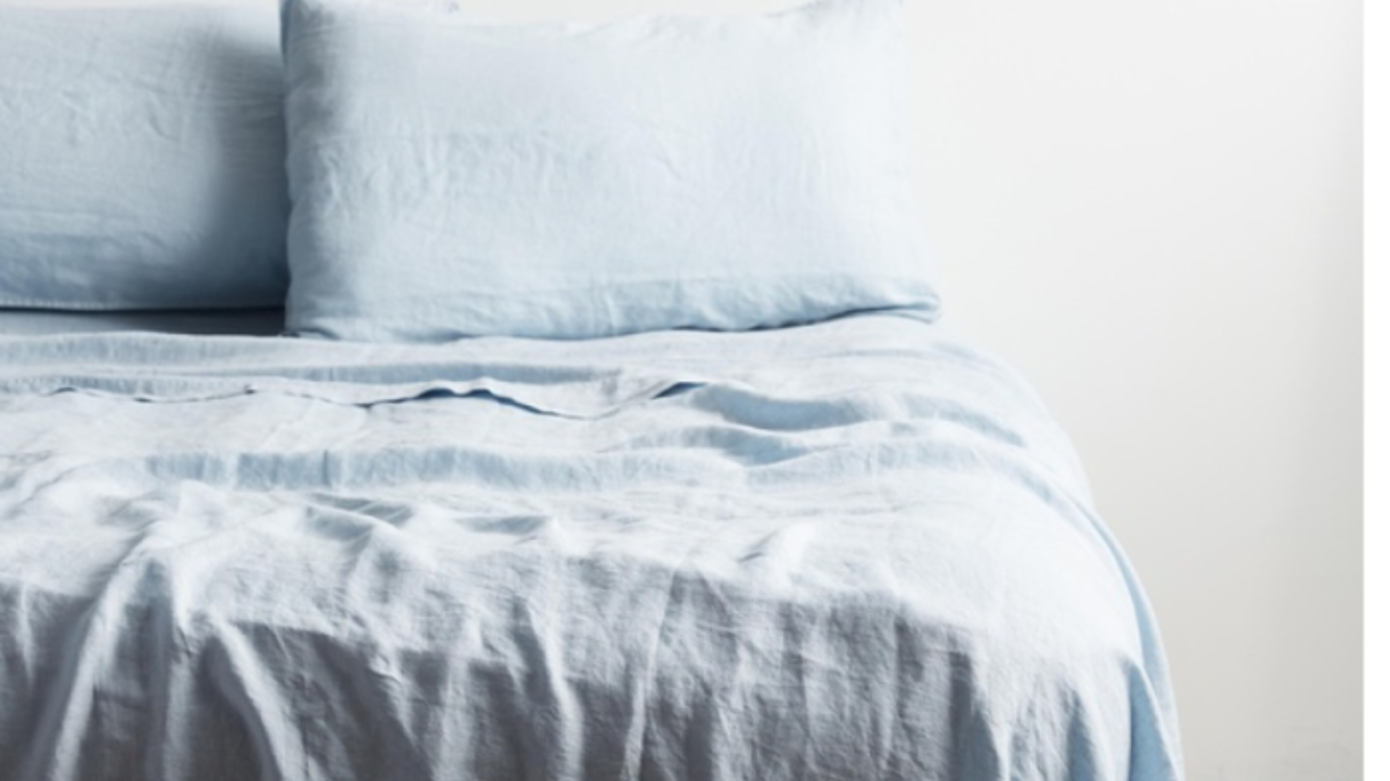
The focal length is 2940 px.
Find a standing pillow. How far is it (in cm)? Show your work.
Location: (596, 173)
Edges: (293, 173), (904, 173)
Size in pixels = 904 − 293 = 611 px
Physical size ≈ 69.0 cm
Depth = focal length × physical size ÷ size in pixels = 2940 × 69.0 ÷ 611 = 332.0 cm
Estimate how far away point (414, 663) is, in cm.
227.9
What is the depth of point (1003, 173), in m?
3.822
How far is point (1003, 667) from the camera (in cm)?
227.4
